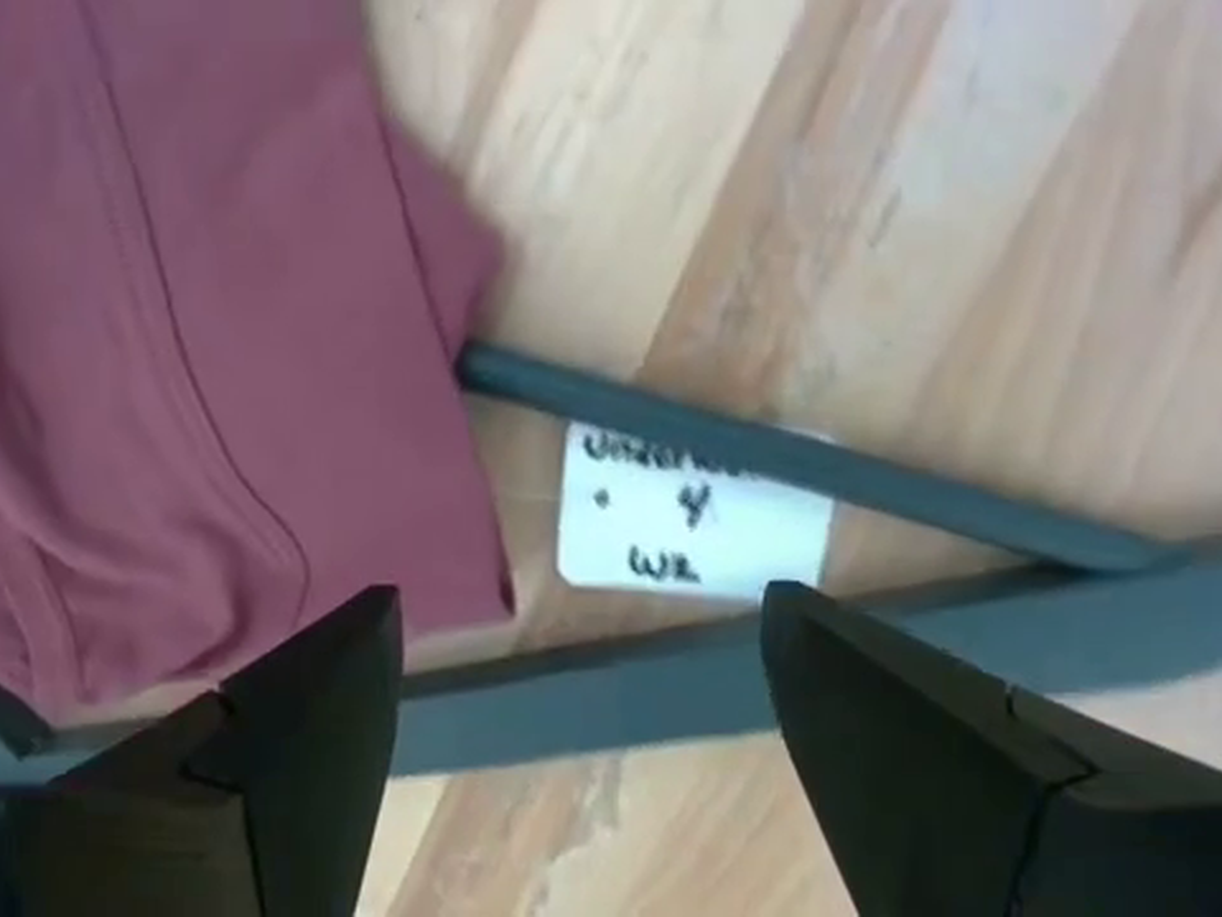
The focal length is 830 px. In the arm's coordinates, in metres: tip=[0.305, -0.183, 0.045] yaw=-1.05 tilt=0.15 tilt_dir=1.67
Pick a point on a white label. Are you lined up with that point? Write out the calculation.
White label: pixel (683, 526)
Where the gripper would land: (593, 481)
Gap right in the image ≈ 0.018 m
Gap up in the image ≈ -0.008 m
Image right, in the arm's axes = (cos(yaw), sin(yaw)) = (cos(-1.05), sin(-1.05)) = (0.498, -0.867)
Image up, in the arm's axes = (-sin(yaw), cos(yaw)) = (0.867, 0.498)
Move = gap right × image right + gap up × image up = 0.018 × (0.498, -0.867) + (-0.008) × (0.867, 0.498) = (0.002, -0.020) m
New position = tip + move = (0.305, -0.183) + (0.002, -0.020) = (0.307, -0.203) m
Length of the move = √(0.002² + (-0.020)²) = 0.02010 m
Lined up (within 0.02 m)? 0.02010 ≥ 0.02, so no
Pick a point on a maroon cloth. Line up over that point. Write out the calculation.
Maroon cloth: pixel (123, 263)
Where the gripper would land: (593, 481)
Gap right in the image ≈ -0.099 m
Gap up in the image ≈ 0.043 m
Image right, in the arm's axes = (cos(yaw), sin(yaw)) = (cos(-1.05), sin(-1.05)) = (0.498, -0.867)
Image up, in the arm's axes = (-sin(yaw), cos(yaw)) = (0.867, 0.498)
Move = gap right × image right + gap up × image up = -0.099 × (0.498, -0.867) + 0.043 × (0.867, 0.498) = (-0.012, 0.107) m
New position = tip + move = (0.305, -0.183) + (-0.012, 0.107) = (0.293, -0.076) m
Length of the move = √((-0.012)² + 0.107²) = 0.108 m
Already lined up (within 0.02 m)? 0.108 ≥ 0.02, so no
